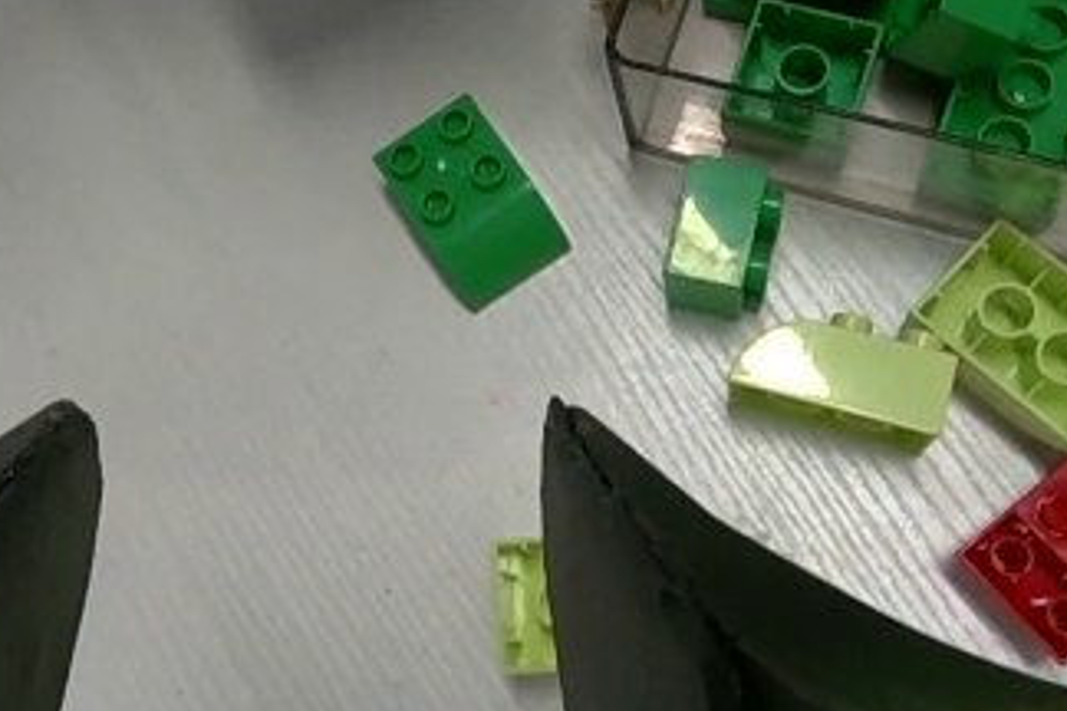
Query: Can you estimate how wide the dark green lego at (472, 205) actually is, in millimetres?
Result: 32
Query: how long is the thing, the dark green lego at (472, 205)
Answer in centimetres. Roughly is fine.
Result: 5
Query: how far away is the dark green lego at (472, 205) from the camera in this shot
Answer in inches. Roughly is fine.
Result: 13
